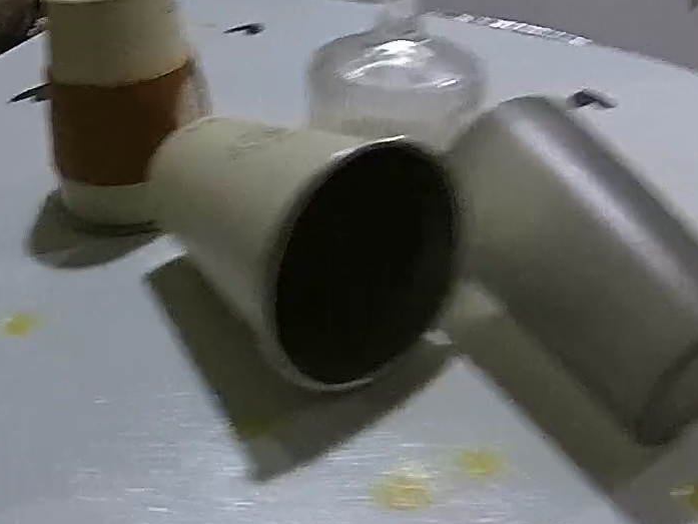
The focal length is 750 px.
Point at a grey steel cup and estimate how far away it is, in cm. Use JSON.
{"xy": [621, 292], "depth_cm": 19.8}
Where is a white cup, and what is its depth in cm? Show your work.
Location: (325, 237)
Endpoints: (241, 119), (417, 340)
Apparent size = sqrt((417 - 241)^2 + (340 - 119)^2) = 283 px
Actual size ≈ 9.7 cm
Distance = focal length * actual size / apparent size = 750 * 9.7 / 283 = 25.7 cm
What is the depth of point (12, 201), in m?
0.346
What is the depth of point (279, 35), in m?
0.493
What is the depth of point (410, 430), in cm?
23.0
